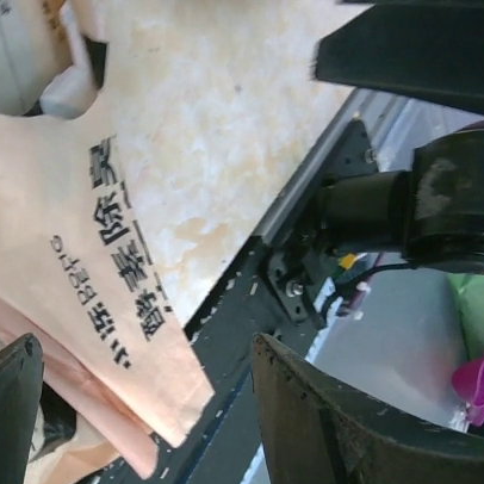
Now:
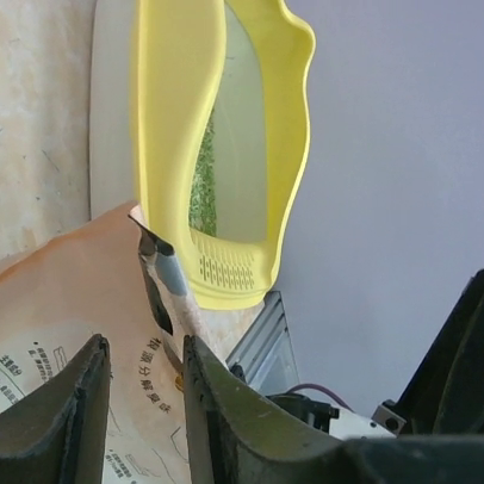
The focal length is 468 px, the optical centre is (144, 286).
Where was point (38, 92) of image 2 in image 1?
out of view
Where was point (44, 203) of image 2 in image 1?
out of view
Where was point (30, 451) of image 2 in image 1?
on the gripper
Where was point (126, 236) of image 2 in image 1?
moved
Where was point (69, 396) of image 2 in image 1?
on the gripper
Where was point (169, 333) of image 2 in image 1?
moved
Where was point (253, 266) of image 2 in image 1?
out of view
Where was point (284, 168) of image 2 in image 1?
out of view
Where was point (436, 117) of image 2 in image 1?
out of view
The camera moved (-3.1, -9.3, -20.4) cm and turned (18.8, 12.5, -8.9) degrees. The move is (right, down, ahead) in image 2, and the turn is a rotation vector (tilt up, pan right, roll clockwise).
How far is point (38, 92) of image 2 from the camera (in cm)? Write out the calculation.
Same point in image 1: out of view, so can't triangulate
Depth: about 40.2 cm
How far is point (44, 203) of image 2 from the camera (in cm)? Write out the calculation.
Same point in image 1: out of view, so can't triangulate
Depth: about 40.1 cm
